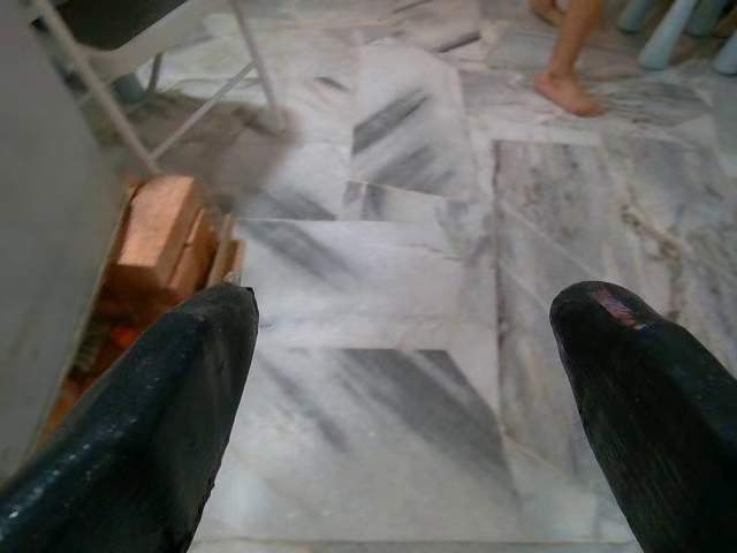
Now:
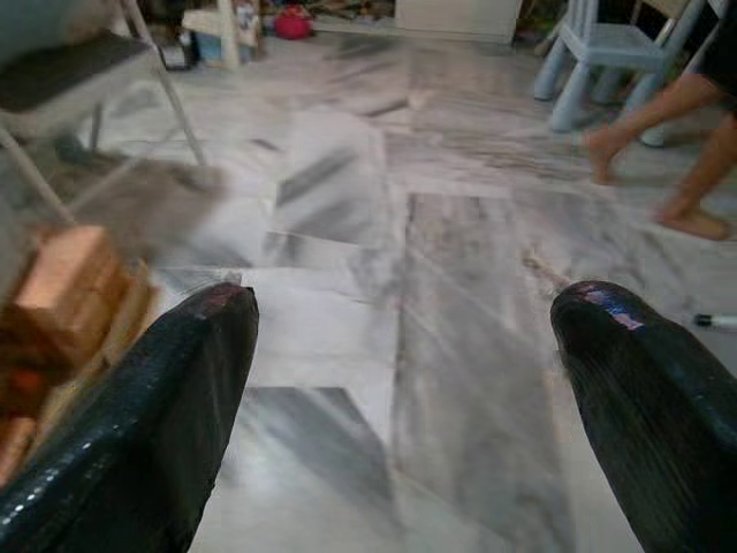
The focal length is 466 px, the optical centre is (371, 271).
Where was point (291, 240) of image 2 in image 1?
[373, 190]
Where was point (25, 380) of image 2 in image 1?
[123, 338]
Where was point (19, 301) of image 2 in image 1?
[121, 259]
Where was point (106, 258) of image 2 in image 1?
[196, 211]
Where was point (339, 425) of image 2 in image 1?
[444, 390]
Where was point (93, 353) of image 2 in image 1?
hidden
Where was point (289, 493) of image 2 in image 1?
[400, 458]
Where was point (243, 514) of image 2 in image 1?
[357, 478]
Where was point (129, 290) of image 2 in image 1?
[216, 245]
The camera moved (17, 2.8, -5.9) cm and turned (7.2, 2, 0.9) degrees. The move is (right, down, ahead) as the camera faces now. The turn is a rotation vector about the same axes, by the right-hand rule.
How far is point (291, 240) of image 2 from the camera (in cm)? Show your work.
Same point in image 1: (373, 190)
Lens distortion: small
Without the rotation = (373, 190) rotated by (-7.2, -2, -0.9) degrees = (356, 249)
Disparity in x = 356 - 291 = 65 px
Pixels from centre = 356 - 371 = -15 px
Depth = (focal length · move right - pixels from centre · move ahead) / disparity = (466 · 17 - (-15) · (-5.9)) / 65 = (7922 - 88.5) / 65 = 7833.5 / 65 = 120.5 cm
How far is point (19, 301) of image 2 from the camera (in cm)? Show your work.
Same point in image 1: (121, 259)
Lens distortion: small
Without the rotation = (121, 259) rotated by (-7.2, -2, -0.9) degrees = (99, 322)
Disparity in x = 99 - 19 = 80 px
Pixels from centre = 99 - 371 = -272 px
Depth = (focal length · move right - pixels from centre · move ahead) / disparity = (466 · 17 - (-272) · (-5.9)) / 80 = (7922 - 1604.8) / 80 = 6317.2 / 80 = 79.0 cm
